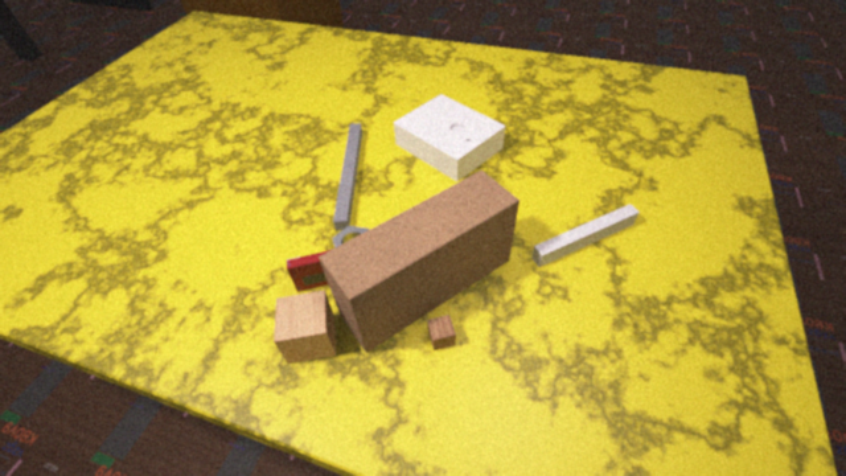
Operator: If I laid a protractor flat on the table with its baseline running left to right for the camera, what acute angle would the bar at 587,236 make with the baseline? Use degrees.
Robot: around 26°
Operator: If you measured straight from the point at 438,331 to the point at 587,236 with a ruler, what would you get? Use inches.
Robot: around 7.3 in
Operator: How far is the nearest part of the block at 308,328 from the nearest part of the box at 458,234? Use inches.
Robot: around 0.2 in
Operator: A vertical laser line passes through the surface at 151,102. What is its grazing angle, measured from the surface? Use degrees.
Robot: around 90°
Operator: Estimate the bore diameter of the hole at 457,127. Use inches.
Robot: around 0.8 in
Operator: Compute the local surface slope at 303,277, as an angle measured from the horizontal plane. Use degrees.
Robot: around 90°
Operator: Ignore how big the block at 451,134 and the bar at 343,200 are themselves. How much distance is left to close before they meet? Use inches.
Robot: around 1.9 in
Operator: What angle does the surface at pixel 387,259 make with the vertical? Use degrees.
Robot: around 90°
